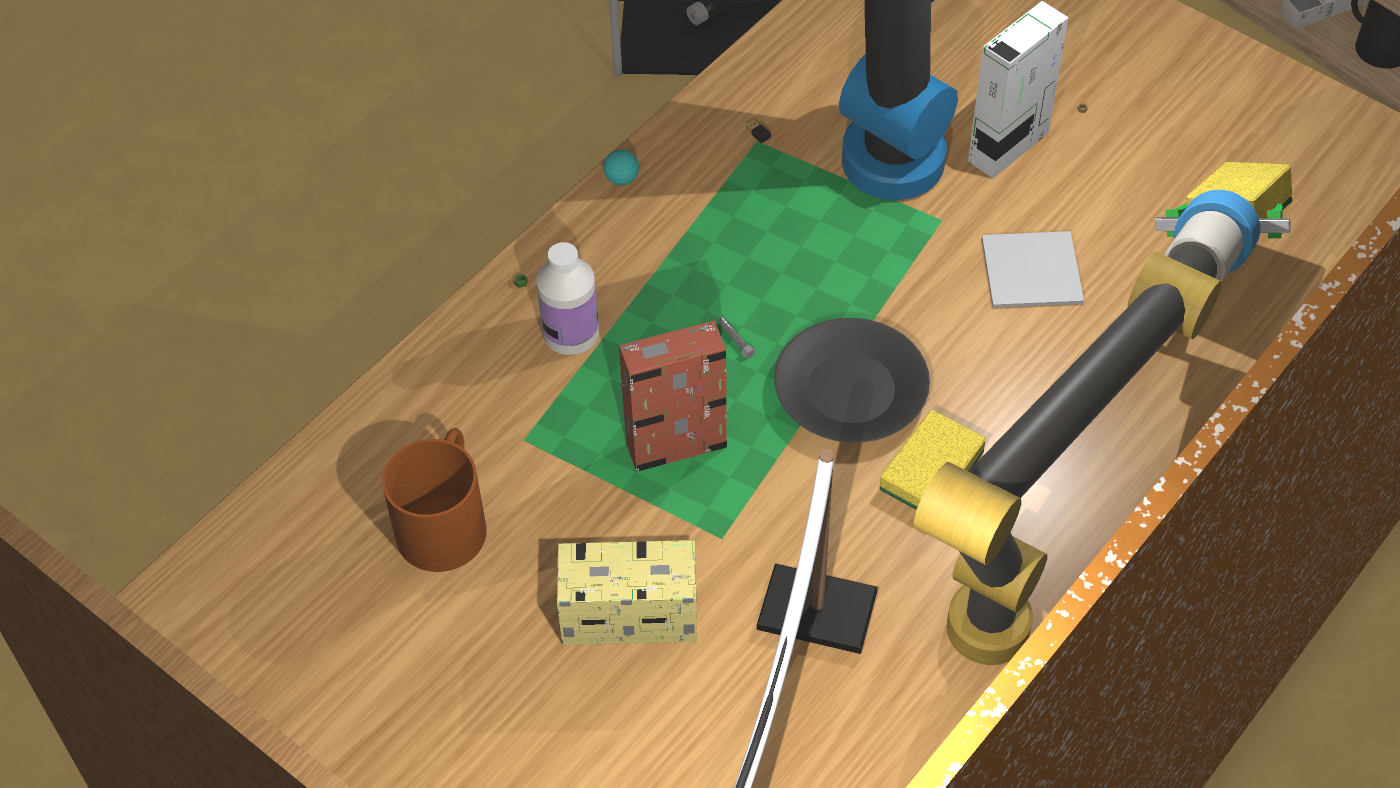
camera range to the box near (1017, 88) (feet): 7.4
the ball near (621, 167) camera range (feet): 7.6
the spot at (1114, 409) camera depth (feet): 7.1
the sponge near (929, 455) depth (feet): 6.9
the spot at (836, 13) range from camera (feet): 8.2
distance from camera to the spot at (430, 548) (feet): 6.7
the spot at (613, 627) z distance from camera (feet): 6.5
